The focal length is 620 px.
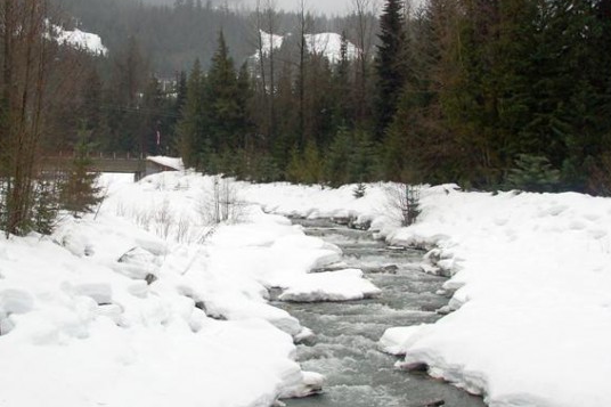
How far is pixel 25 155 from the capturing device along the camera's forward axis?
11.5 meters

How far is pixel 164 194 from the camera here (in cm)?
3818

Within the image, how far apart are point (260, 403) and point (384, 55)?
3672cm

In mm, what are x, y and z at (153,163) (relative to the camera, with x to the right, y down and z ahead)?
(-14702, -3835, 58689)

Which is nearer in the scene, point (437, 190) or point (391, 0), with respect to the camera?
point (437, 190)

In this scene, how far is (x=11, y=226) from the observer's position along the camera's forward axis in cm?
1132

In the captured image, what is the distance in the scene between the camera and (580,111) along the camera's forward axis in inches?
1034

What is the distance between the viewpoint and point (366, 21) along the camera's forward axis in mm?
60154

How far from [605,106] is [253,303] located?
19.7 metres

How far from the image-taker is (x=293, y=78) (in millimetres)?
59567

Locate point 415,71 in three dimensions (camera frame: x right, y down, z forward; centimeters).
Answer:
(573, -713, 3415)

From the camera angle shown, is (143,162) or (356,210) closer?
(356,210)

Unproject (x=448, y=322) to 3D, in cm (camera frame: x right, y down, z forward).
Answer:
(245, 205, 1193)

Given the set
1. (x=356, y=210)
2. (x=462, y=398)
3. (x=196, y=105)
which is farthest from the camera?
(x=196, y=105)

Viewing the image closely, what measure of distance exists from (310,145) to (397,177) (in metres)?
11.7

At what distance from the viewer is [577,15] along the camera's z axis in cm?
2711

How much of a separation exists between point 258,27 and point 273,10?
372cm

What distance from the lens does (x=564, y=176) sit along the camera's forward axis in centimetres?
2479

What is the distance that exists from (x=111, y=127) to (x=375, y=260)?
59.9 meters

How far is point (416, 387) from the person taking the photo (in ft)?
33.1

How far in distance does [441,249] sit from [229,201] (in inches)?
425

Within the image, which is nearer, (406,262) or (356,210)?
(406,262)

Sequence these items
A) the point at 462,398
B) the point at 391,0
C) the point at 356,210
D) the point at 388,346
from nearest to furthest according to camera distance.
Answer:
the point at 462,398 → the point at 388,346 → the point at 356,210 → the point at 391,0
